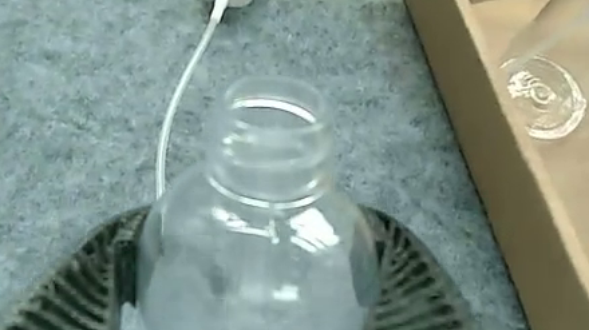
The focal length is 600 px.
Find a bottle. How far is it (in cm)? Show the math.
Position in the image: (257, 263)
Opposite edges: (139, 252), (374, 252)
Size in the image = 374 - 139 = 235 px
Actual size ≈ 4.5 cm
Distance = focal length × actual size / size in the image = 600 × 4.5 / 235 = 11.5 cm
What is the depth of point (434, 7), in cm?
23.6
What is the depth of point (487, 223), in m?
0.224
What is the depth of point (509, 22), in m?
0.261
